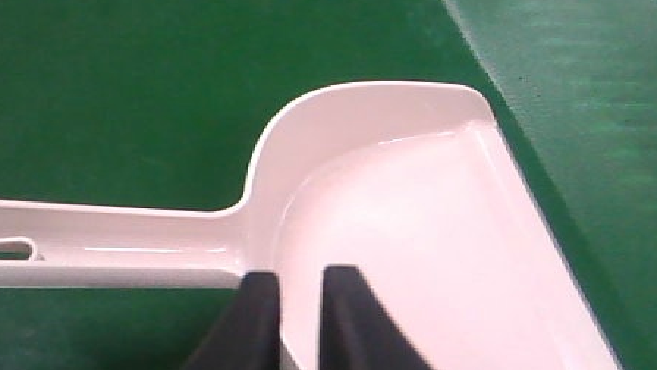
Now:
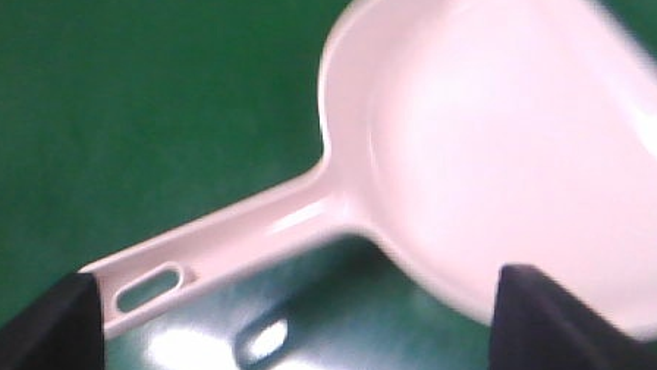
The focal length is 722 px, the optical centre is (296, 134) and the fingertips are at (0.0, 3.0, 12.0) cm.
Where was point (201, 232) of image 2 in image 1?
[83, 217]
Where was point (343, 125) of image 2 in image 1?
[271, 180]
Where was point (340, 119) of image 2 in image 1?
[270, 174]
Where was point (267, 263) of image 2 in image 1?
[135, 279]
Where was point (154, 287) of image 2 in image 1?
out of view
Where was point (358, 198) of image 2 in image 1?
[251, 260]
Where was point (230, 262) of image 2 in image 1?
[97, 261]
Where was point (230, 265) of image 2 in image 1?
[96, 263]
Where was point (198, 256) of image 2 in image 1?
[67, 240]
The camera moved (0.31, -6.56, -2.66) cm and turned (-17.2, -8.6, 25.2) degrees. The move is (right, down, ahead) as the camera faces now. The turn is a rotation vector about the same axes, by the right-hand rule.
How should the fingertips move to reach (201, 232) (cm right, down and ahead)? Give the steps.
In image 1: (83, 217)
Lens distortion: small
Corrected for the turn = (83, 217) rotated by (17.2, 8.6, -25.2) degrees = (202, 63)
Parallax in y = 63 - 232 = -169 px
Pixels from centre = 63 - 134 = -71 px
Depth = (focal length · move down - pixels from centre · move ahead) / parallax = (722 · (-6.56) - (-71) · (-2.66)) / (-169) = (-4736.32 - 188.86) / (-169) = -4925.18 / (-169) = 29.1 cm
Right of the camera = (x - centre x) · depth / focal length = (201 - 296) · 29.1 / 722 = -3.8 cm
Down from the camera = (y - centre y) · depth / focal length = (232 - 134) · 29.1 / 722 = 3.9 cm
Offset = (right, down, depth) - fingertips = (-3.8, 3.9, 29.1) - (0.0, 3.0, 12.0) = (-3.8, 0.9, 17.1) cm
Between the fingers? no
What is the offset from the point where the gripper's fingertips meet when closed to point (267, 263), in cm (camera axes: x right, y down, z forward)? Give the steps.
In image 1: (135, 279)
Lens distortion: small
Corrected for the turn = (135, 279) rotated by (17.2, 8.6, -25.2) degrees = (273, 95)
Parallax in y = 95 - 263 = -168 px
Pixels from centre = 95 - 134 = -39 px
Depth = (focal length · move down - pixels from centre · move ahead) / parallax = (722 · (-6.56) - (-39) · (-2.66)) / (-168) = (-4736.32 - 103.74) / (-168) = -4840.06 / (-168) = 28.8 cm
Right of the camera = (x - centre x) · depth / focal length = (267 - 296) · 28.8 / 722 = -1.2 cm
Down from the camera = (y - centre y) · depth / focal length = (263 - 134) · 28.8 / 722 = 5.1 cm
Offset = (right, down, depth) - fingertips = (-1.2, 5.1, 28.8) - (0.0, 3.0, 12.0) = (-1.2, 2.1, 16.8) cm
Between the fingers? no
